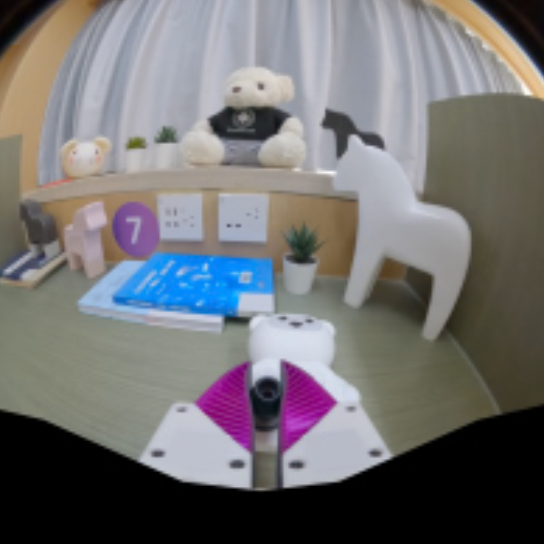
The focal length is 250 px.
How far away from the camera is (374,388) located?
0.760 ft

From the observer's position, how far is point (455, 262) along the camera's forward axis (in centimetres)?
25.1

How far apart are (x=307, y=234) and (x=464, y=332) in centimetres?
30.5

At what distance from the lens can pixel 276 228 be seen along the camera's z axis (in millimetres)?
432

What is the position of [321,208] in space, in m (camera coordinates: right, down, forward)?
(0.087, -0.111, 0.417)

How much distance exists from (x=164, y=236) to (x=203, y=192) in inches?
4.54

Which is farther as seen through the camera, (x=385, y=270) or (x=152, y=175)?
(x=385, y=270)

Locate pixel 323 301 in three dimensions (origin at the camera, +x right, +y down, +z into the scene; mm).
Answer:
(85, 48, 394)

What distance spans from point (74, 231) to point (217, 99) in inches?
24.66

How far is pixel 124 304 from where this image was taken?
304 mm

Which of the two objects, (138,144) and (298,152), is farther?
(138,144)

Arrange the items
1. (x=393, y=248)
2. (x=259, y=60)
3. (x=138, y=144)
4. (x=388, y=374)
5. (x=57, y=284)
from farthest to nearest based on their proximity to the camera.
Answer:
1. (x=259, y=60)
2. (x=138, y=144)
3. (x=57, y=284)
4. (x=393, y=248)
5. (x=388, y=374)

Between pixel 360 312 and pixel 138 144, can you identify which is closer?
pixel 360 312

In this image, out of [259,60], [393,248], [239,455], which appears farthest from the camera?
[259,60]

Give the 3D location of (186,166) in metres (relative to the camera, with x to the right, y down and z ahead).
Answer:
(-0.165, -0.205, 0.428)

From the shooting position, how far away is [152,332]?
287 mm

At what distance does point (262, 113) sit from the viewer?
1.359 feet

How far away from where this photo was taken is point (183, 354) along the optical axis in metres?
0.262

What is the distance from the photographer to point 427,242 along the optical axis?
0.896 ft

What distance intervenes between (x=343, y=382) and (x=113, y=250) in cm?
49.4

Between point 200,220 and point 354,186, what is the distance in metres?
0.267

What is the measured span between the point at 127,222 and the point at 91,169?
23.3cm

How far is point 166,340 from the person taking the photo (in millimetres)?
278
